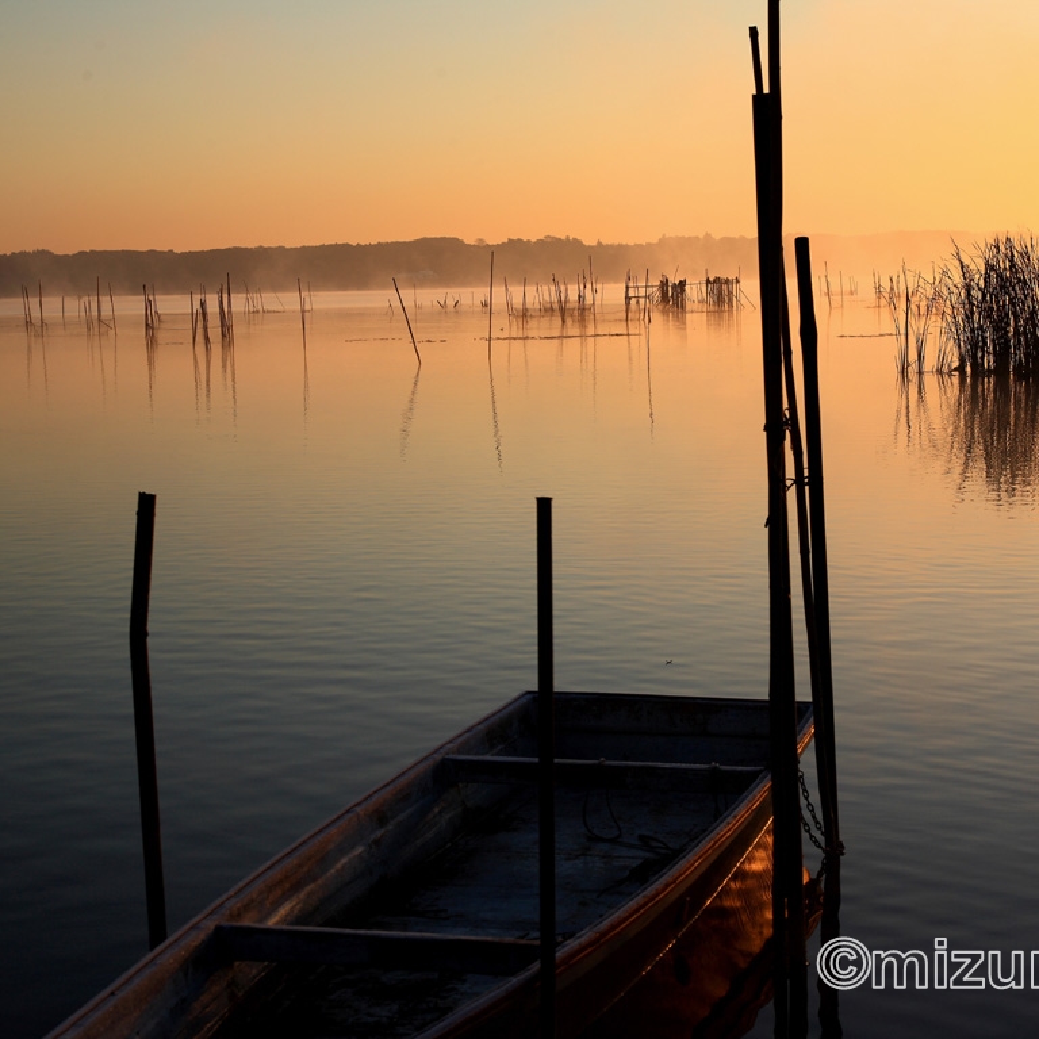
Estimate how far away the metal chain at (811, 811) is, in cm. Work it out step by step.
Edges: (797, 776), (825, 856)
True size: about 31.9 cm
Size in the image = sqrt((825 - 797)^2 + (856 - 776)^2) = 85 px
Focal length: about 1510 px
Distance = focal length * true size / size in the image = 1510 * 31.9 / 85 = 566.7 cm
